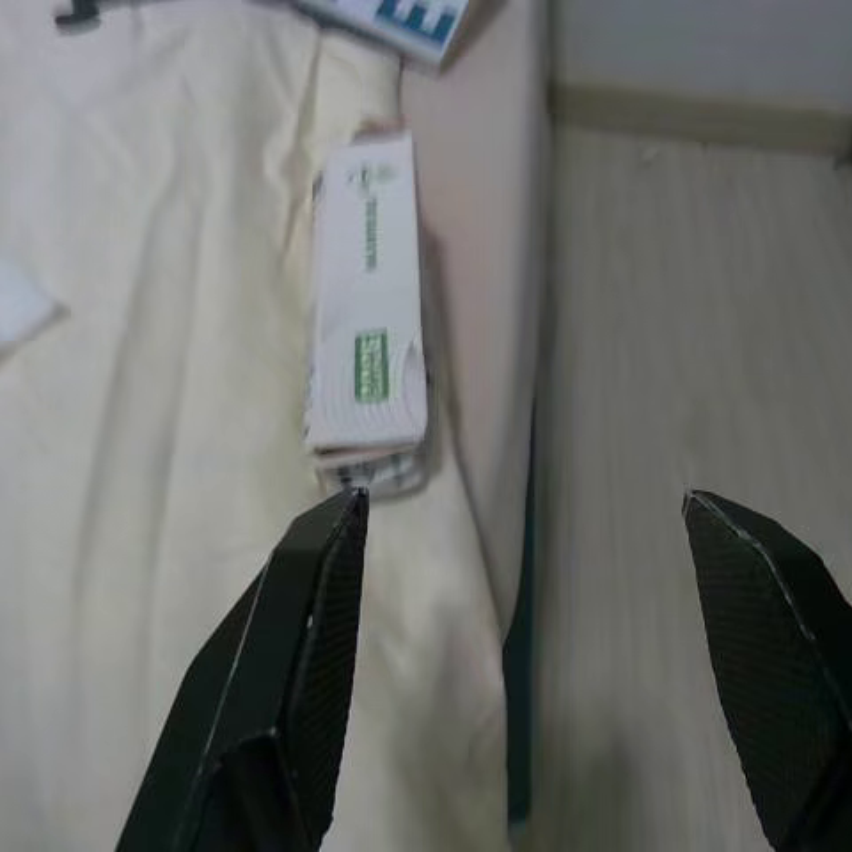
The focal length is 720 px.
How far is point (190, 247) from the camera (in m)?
0.215
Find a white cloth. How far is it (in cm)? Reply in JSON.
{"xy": [103, 492], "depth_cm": 17.6}
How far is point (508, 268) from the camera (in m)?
0.282
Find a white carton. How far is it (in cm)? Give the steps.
Location: (368, 409)
Edges: (316, 300), (419, 300)
Apparent size = 419 − 316 = 103 px
True size ≈ 3.1 cm
Distance = focal length × true size ÷ apparent size = 720 × 3.1 ÷ 103 = 21.7 cm
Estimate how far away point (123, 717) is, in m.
0.161
